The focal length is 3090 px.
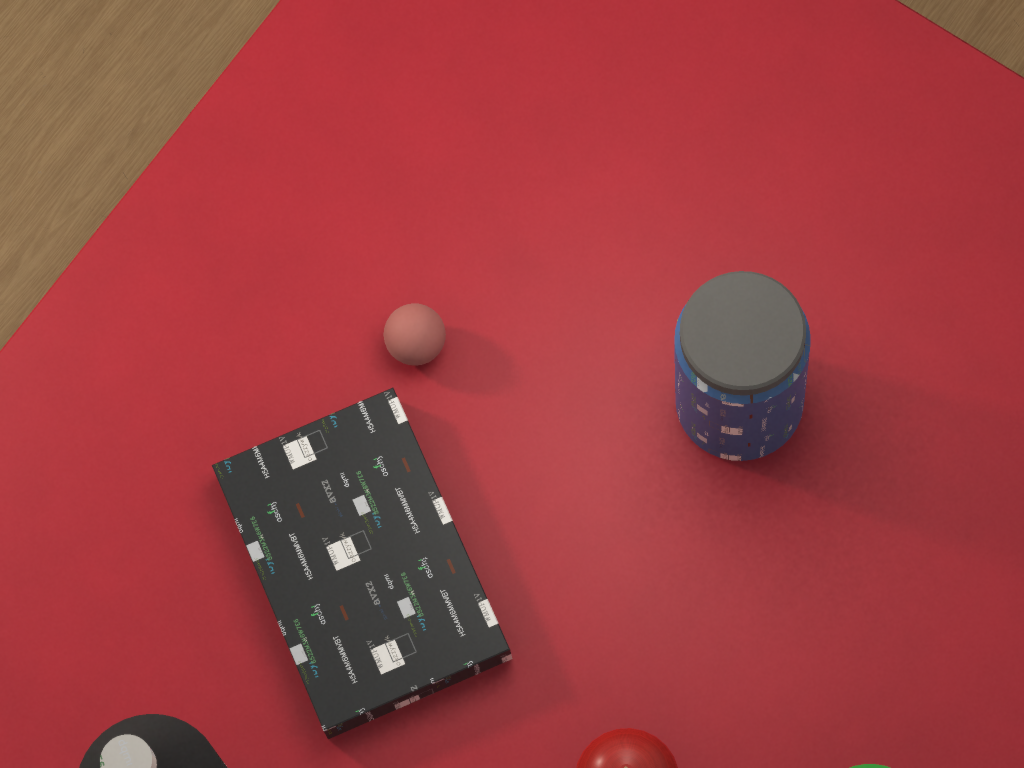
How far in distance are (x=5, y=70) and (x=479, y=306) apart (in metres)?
1.258

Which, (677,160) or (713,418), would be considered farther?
(677,160)

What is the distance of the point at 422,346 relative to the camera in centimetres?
211.6

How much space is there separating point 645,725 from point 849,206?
15.63 inches

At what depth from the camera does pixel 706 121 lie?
2196 millimetres

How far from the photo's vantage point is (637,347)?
2.145 m

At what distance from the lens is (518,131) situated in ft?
7.222

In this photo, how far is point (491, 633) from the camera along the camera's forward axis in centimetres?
205.7

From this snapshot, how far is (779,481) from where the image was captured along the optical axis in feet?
6.920

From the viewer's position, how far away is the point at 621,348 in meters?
2.146

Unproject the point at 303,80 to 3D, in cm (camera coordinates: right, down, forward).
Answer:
(-15.0, -21.8, 222.3)

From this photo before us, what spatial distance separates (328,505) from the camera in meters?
2.092

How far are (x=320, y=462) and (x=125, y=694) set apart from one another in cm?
20.4

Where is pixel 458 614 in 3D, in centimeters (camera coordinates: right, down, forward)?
(-3.6, 15.4, 206.3)

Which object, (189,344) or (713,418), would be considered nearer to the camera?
(713,418)

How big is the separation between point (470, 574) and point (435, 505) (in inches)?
2.13

